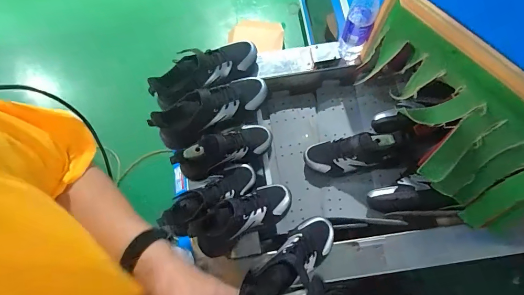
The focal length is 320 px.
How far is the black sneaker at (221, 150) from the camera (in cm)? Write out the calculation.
Opposite edges: (180, 169), (270, 130)
Actual size parallel to the image plane ≈ 22.9 cm
Apparent size = sqrt((270 - 180)^2 + (169 - 130)^2) = 98 px
Distance = focal length * actual size / apparent size = 320 * 22.9 / 98 = 74.8 cm
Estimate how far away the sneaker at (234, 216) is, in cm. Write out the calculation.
Opposite edges: (198, 245), (287, 188)
Actual size parallel to the image plane ≈ 23.1 cm
Apparent size = sqrt((287 - 198)^2 + (245 - 188)^2) = 106 px
Distance = focal length * actual size / apparent size = 320 * 23.1 / 106 = 69.7 cm
